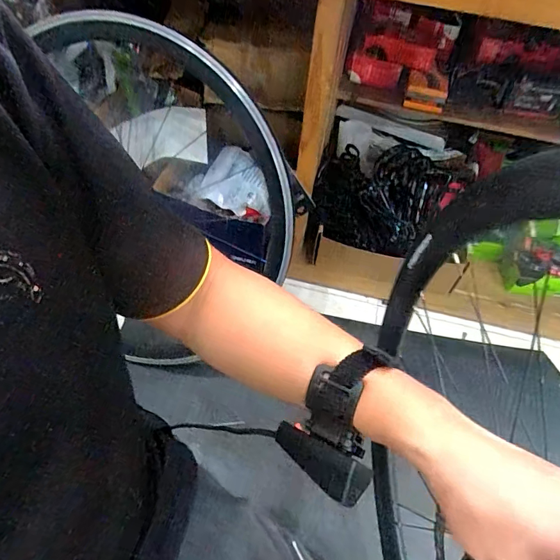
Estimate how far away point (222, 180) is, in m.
0.807
